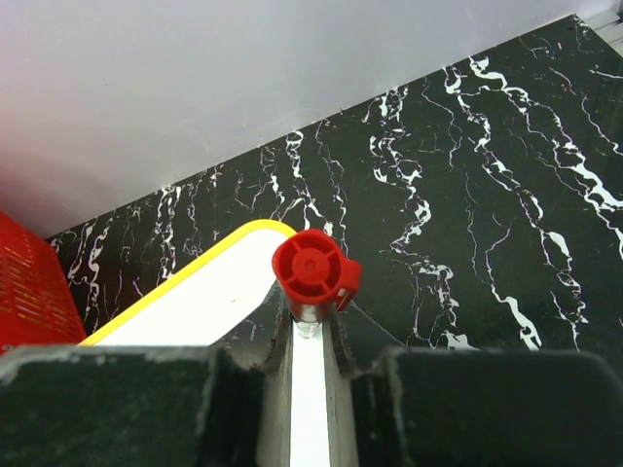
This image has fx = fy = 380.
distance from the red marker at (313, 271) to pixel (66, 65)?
48.2 centimeters
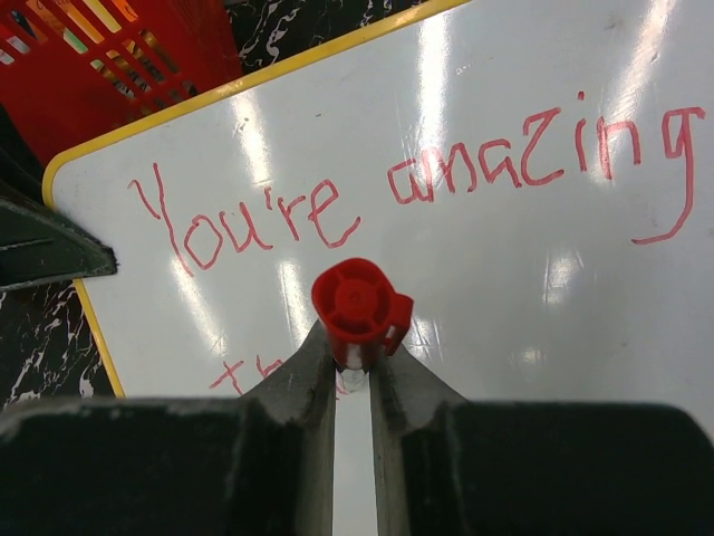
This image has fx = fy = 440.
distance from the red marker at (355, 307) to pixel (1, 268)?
26.6 centimeters
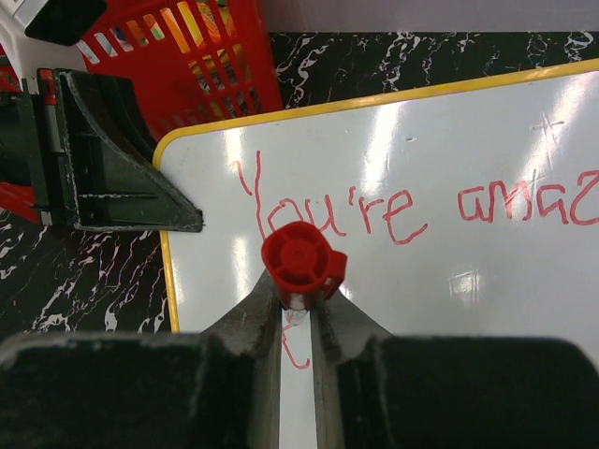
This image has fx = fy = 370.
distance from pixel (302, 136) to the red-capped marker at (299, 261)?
17.4 centimeters
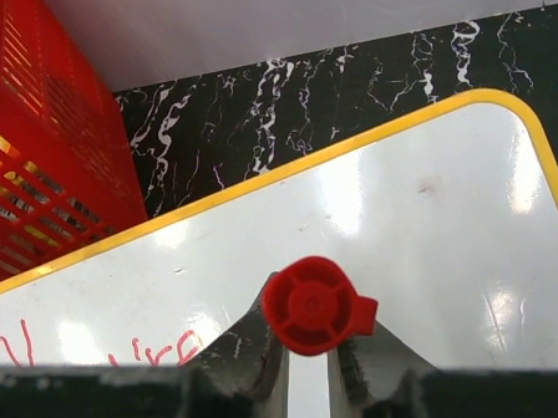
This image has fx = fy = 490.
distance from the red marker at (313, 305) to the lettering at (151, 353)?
18.0 centimeters
